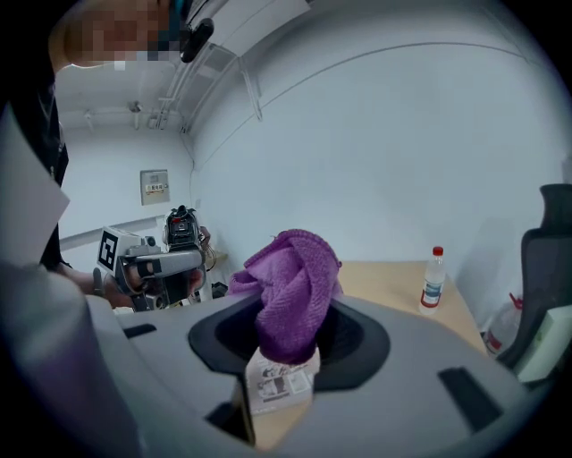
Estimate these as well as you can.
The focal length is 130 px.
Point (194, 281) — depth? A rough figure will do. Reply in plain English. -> The distance between the lens and point (194, 281) is 20 cm.
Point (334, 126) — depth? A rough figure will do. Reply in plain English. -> The distance between the lens and point (334, 126) is 75 cm.
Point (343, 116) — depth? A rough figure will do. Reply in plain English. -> The distance between the lens and point (343, 116) is 70 cm.
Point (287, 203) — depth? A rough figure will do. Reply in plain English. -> The distance between the lens and point (287, 203) is 109 cm.
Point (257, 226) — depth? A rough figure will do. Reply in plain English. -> The distance between the lens and point (257, 226) is 135 cm.
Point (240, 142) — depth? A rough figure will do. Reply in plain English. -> The distance between the lens and point (240, 142) is 127 cm.
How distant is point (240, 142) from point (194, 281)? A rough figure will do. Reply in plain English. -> Taking depth into account, point (194, 281) and point (240, 142) are 150 cm apart.
